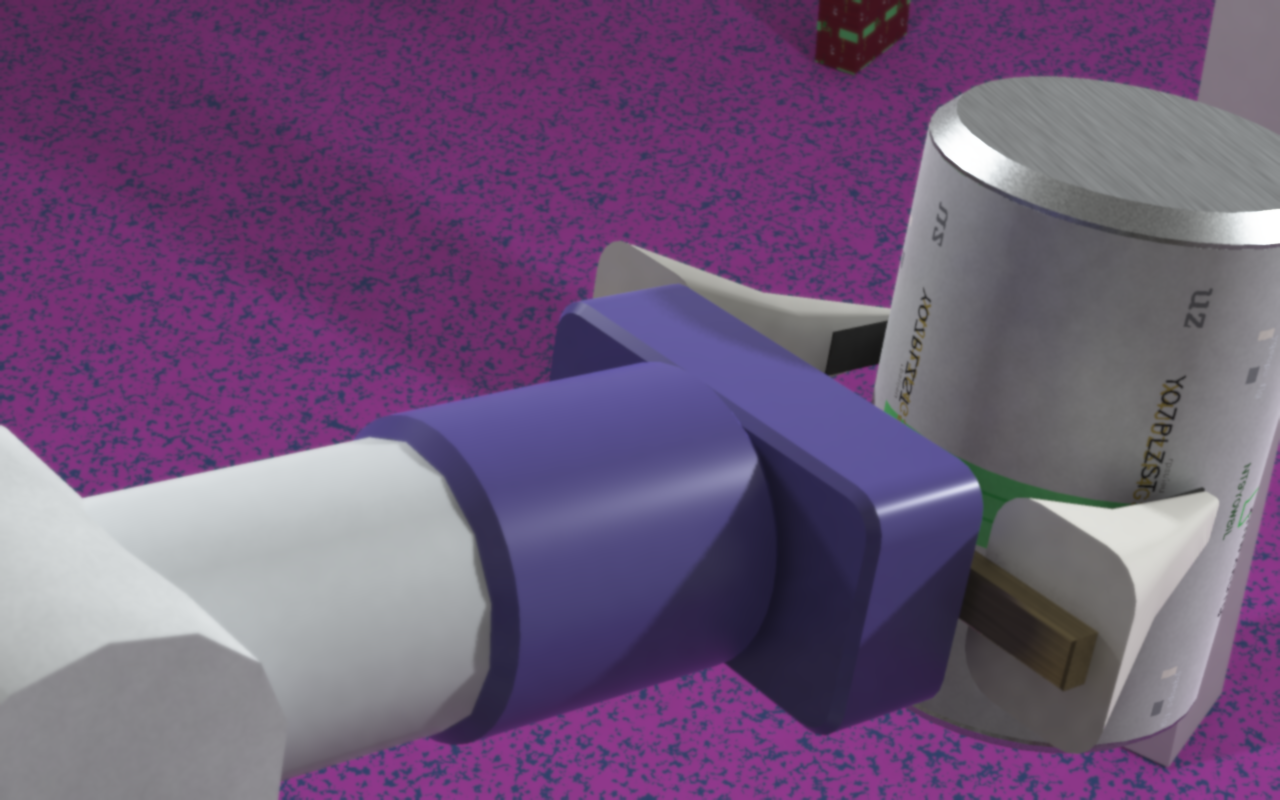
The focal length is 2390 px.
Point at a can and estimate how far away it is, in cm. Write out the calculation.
Position in the image: (1094, 338)
Endpoints: (878, 370), (1268, 452)
Apparent size = √((1268 - 878)² + (452 - 370)²) = 399 px
Physical size ≈ 7.2 cm
Depth = focal length × physical size / apparent size = 2390 × 7.2 / 399 = 43.1 cm
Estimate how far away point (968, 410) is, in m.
0.421
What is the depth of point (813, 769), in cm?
188.8
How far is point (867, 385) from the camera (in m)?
2.291
